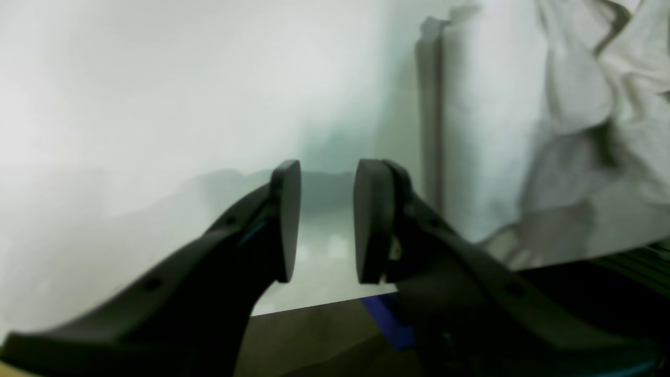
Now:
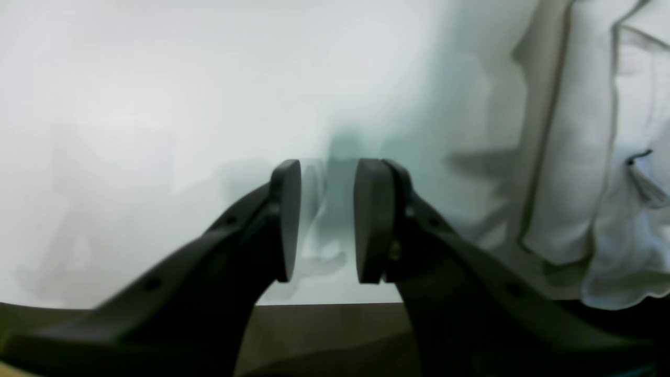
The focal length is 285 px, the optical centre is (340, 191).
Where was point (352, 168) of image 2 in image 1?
hidden
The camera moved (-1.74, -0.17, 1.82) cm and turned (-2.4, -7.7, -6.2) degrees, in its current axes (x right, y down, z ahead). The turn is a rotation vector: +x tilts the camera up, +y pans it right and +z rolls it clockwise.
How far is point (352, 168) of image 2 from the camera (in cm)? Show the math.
Same point in image 1: hidden, so can't triangulate
Depth ~ 15.1 cm
